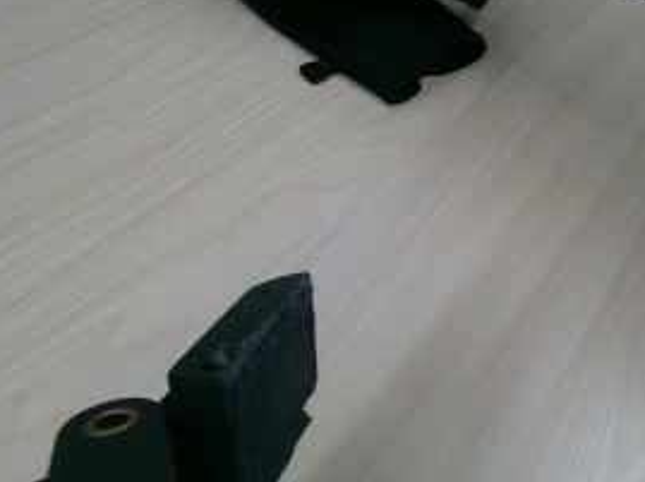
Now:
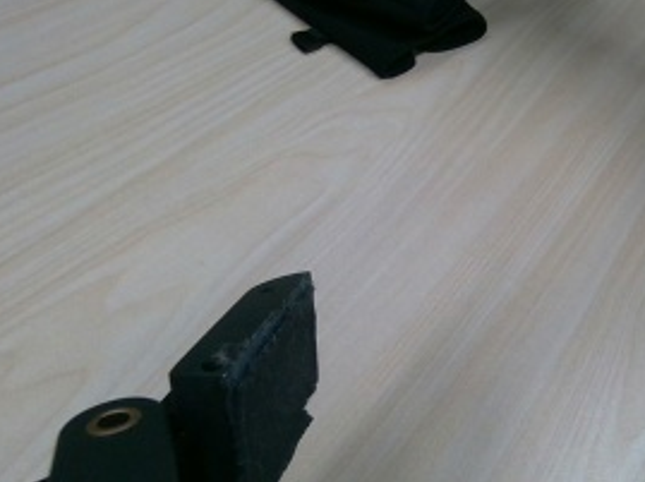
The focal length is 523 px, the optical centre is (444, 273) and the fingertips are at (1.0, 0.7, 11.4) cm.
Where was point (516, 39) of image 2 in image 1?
[513, 62]
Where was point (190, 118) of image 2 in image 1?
[193, 154]
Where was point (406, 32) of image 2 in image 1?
[408, 59]
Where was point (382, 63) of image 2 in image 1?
[392, 89]
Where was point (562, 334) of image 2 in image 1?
[557, 363]
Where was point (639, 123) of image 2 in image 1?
[633, 147]
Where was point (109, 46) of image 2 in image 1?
[113, 84]
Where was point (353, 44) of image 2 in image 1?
[360, 72]
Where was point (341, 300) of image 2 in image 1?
[341, 334]
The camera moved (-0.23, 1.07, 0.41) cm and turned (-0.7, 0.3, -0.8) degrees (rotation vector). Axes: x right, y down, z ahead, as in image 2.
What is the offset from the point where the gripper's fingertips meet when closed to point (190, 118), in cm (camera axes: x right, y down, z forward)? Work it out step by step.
Match in image 1: (193, 154)
Lens distortion: small
Without the rotation = (193, 154) rotated by (0.7, -0.3, 0.8) degrees = (191, 143)
Shift in y = 143 - 118 = 25 px
Pixels from centre = 143 - 273 = -130 px
Depth = (focal length · move down - pixels from centre · move ahead) / shift = (523 · 1.07 - (-130) · 0.41) / 25 = (559.61 - (-53.3)) / 25 = 612.91 / 25 = 24.5 cm
Right of the camera = (x - centre x) · depth / focal length = (190 - 444) · 24.5 / 523 = -11.9 cm
Down from the camera = (y - centre y) · depth / focal length = (118 - 273) · 24.5 / 523 = -7.3 cm
Offset = (right, down, depth) - fingertips = (-11.9, -7.3, 24.5) - (1.0, 0.7, 11.4) = (-12.9, -8.0, 13.1) cm
Between the fingers? no
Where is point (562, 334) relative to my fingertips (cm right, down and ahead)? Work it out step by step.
Match in image 1: (557, 363)
Lens distortion: small
Without the rotation = (557, 363) rotated by (0.7, -0.3, 0.8) degrees = (553, 358)
Shift in y = 358 - 334 = 24 px
Pixels from centre = 358 - 273 = 85 px
Depth = (focal length · move down - pixels from centre · move ahead) / shift = (523 · 1.07 - 85 · 0.41) / 24 = (559.61 - 34.85) / 24 = 524.76 / 24 = 21.9 cm
Right of the camera = (x - centre x) · depth / focal length = (562 - 444) · 21.9 / 523 = 4.9 cm
Down from the camera = (y - centre y) · depth / focal length = (334 - 273) · 21.9 / 523 = 2.6 cm
Offset = (right, down, depth) - fingertips = (4.9, 2.6, 21.9) - (1.0, 0.7, 11.4) = (3.9, 1.9, 10.5) cm
Between the fingers? no
